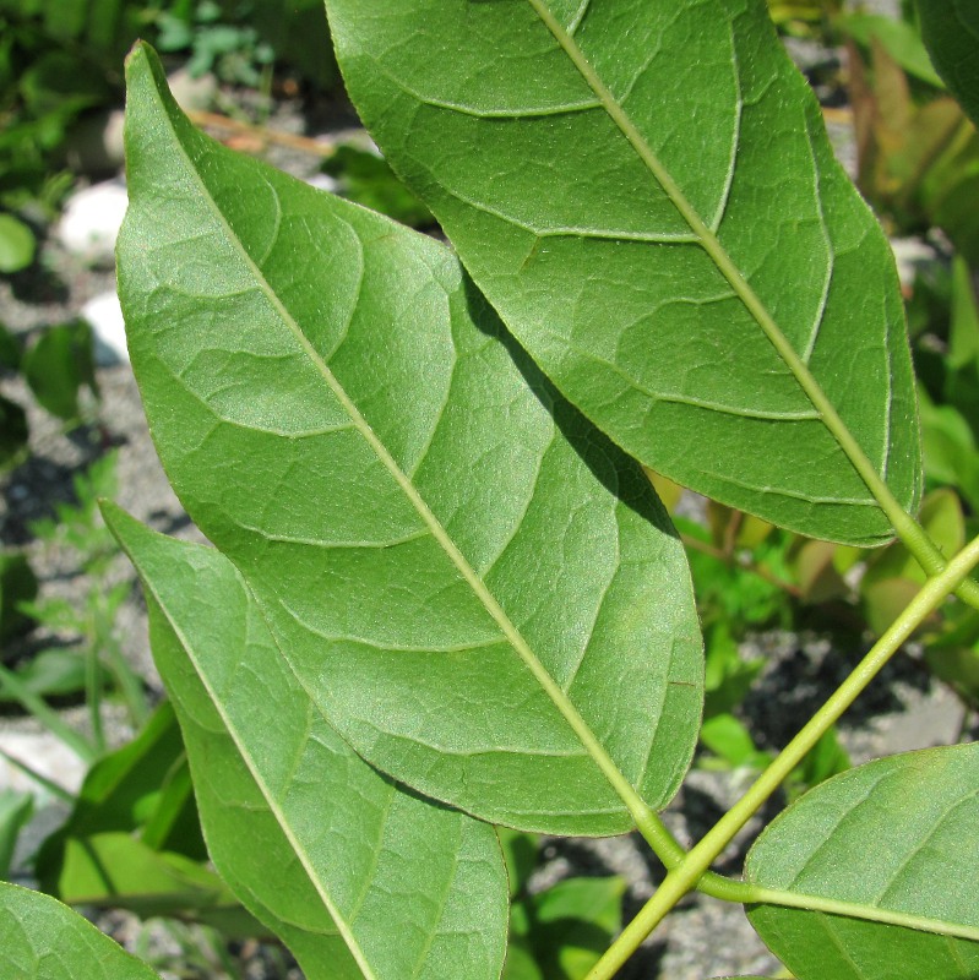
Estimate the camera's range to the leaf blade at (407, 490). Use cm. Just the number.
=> 15.4
